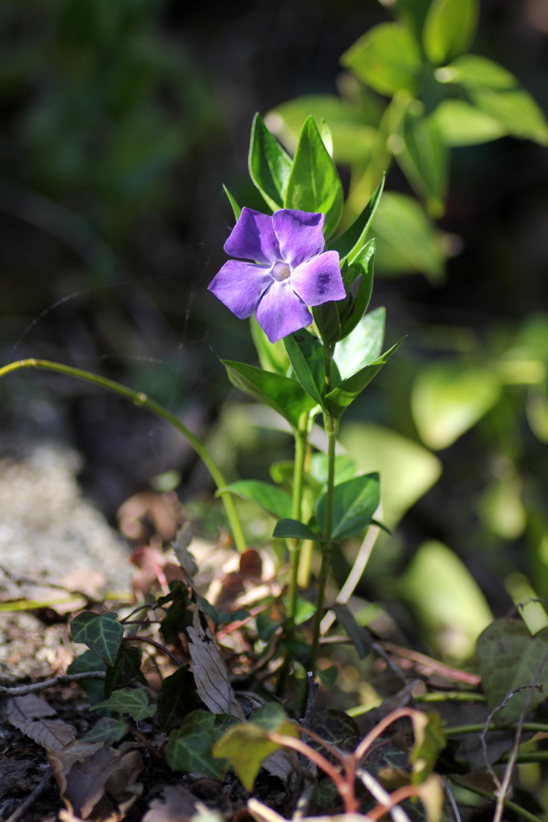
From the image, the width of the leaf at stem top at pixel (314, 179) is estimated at 1.5 centimeters.
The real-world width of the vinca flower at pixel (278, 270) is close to 3.6 centimeters.
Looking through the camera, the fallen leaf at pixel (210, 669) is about 26.8 centimeters away.
